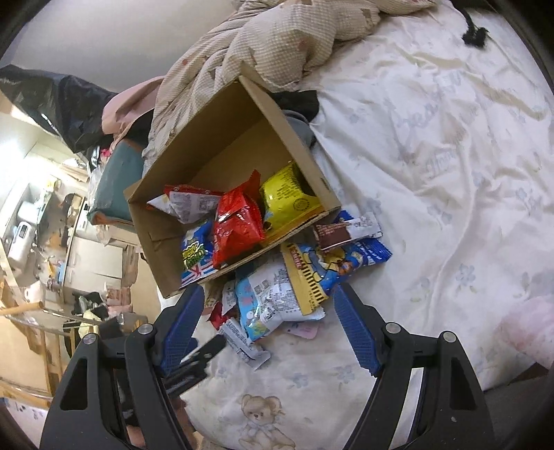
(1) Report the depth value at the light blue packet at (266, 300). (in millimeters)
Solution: Around 217 millimeters.
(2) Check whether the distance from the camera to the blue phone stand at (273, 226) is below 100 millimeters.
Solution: I'd need a view that shows the blue phone stand, and this one doesn't.
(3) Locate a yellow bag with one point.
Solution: (286, 194)
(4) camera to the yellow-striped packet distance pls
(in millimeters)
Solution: Around 202 millimeters.
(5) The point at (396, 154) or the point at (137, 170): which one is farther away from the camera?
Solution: The point at (137, 170).
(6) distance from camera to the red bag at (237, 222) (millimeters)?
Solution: Around 244 millimeters.
